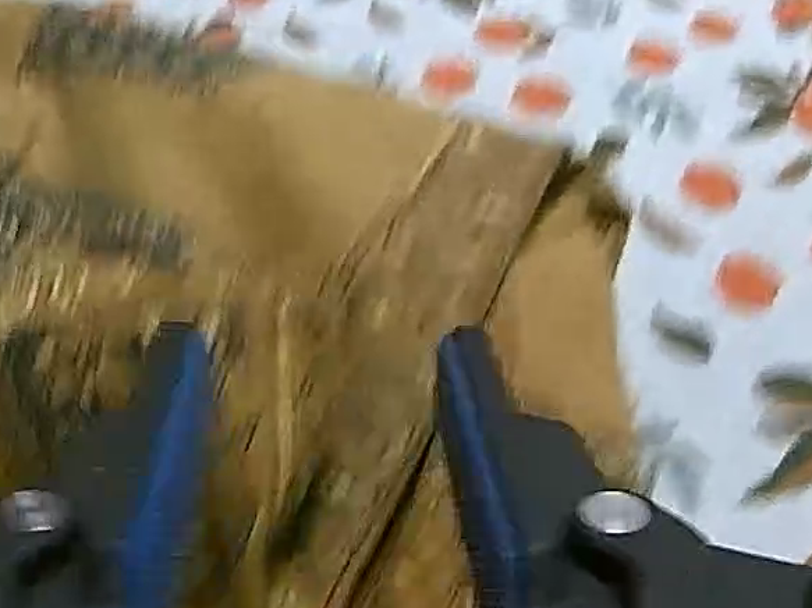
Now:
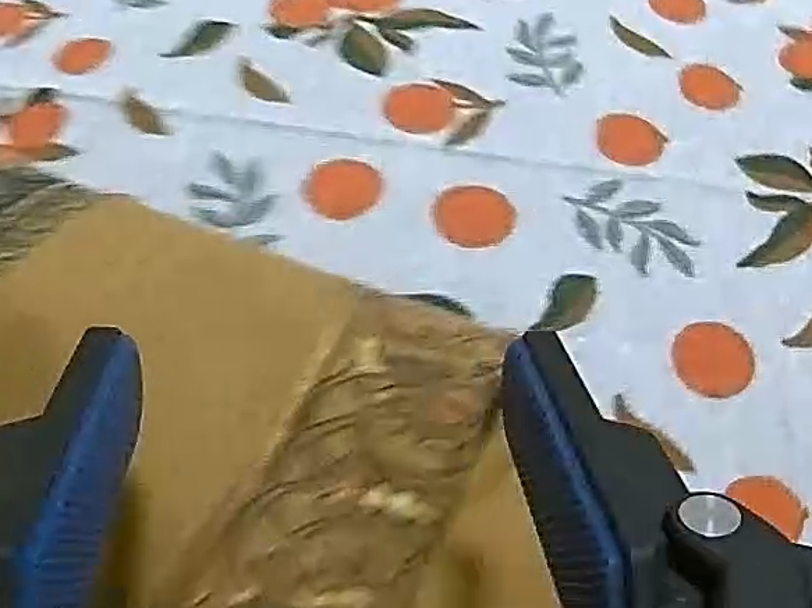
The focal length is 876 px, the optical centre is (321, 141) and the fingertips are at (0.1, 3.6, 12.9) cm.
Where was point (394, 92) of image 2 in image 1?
[483, 26]
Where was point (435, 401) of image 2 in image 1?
[514, 172]
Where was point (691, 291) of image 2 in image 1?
[696, 147]
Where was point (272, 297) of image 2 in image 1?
[408, 114]
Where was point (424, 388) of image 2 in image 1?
[509, 157]
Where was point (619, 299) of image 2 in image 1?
[642, 149]
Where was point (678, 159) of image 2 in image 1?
[688, 70]
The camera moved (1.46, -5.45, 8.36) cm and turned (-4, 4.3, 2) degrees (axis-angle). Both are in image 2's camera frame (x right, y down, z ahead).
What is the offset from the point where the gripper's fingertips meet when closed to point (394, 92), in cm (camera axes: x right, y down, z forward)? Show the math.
Same point in image 1: (483, 26)
Lens distortion: small
Without the rotation = (483, 26) rotated by (4, -4.3, -2) degrees = (412, -40)
Shift in y = -40 - 92 = -132 px
Pixels from centre = -40 - 141 = -181 px
Depth = (focal length * move down - pixels from centre * move ahead) / shift = (876 * (-5.45) - (-181) * 8.36) / (-132) = (-4774.2 - (-1513.16)) / (-132) = -3261.04 / (-132) = 24.7 cm
Right of the camera = (x - centre x) * depth / focal length = (394 - 321) * 24.7 / 876 = 2.1 cm
Down from the camera = (y - centre y) * depth / focal length = (92 - 141) * 24.7 / 876 = -1.4 cm
From the fingertips = (right, down, depth) - fingertips = (2.1, -1.4, 24.7) - (0.1, 3.6, 12.9) = (2.0, -5.0, 11.8) cm
Between the fingers? no
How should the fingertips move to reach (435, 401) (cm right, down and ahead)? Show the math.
Same point in image 1: (514, 172)
Lens distortion: small
Without the rotation = (514, 172) rotated by (4, -4.3, -2) degrees = (446, 105)
Shift in y = 105 - 401 = -296 px
Pixels from centre = 105 - 141 = -36 px
Depth = (focal length * move down - pixels from centre * move ahead) / shift = (876 * (-5.45) - (-36) * 8.36) / (-296) = (-4774.2 - (-300.96)) / (-296) = -4473.24 / (-296) = 15.1 cm
Right of the camera ~ 2.0 cm
Down from the camera ~ 4.7 cm
From the fingertips = (right, down, depth) - fingertips = (2.0, 4.7, 15.1) - (0.1, 3.6, 12.9) = (1.9, 1.1, 2.2) cm
Between the fingers? no
